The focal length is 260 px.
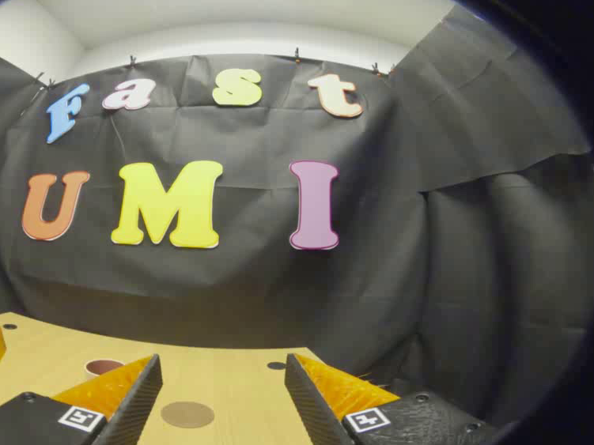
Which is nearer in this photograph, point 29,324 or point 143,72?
point 29,324

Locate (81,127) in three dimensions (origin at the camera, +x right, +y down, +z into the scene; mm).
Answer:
(-853, -505, 707)

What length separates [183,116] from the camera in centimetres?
82.3

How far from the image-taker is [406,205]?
86.1cm

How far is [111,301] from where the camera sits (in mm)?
589

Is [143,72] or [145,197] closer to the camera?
[145,197]

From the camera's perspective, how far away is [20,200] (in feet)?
1.81

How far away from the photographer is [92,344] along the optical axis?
1.513 feet

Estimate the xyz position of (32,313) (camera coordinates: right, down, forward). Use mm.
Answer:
(-936, 362, 468)

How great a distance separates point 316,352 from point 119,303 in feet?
2.21

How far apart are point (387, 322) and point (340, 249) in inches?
13.06

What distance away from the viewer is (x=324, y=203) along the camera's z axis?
809 mm

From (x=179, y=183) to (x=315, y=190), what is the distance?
443 mm

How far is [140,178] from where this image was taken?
2.360ft

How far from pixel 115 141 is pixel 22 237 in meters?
0.58

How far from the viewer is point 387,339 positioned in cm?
75.7
